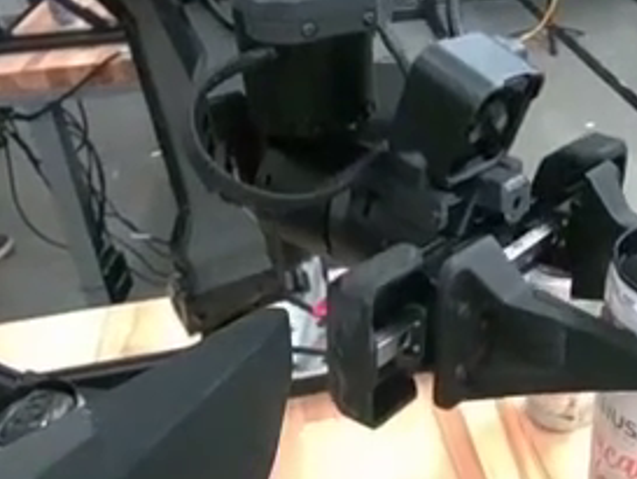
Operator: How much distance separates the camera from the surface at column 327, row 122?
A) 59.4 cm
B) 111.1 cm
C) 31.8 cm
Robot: C
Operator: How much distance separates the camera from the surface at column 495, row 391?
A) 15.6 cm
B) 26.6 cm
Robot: B
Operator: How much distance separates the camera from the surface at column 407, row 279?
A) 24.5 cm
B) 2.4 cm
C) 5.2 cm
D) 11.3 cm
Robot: A
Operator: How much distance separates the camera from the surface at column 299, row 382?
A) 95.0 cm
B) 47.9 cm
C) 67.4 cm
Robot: C
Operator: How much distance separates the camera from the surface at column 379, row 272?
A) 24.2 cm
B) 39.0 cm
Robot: A
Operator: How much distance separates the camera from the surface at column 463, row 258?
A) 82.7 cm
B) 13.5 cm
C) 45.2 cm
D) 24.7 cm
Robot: D
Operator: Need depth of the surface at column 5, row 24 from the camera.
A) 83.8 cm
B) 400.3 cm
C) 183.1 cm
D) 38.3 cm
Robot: C
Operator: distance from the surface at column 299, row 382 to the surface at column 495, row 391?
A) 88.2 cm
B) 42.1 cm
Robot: B
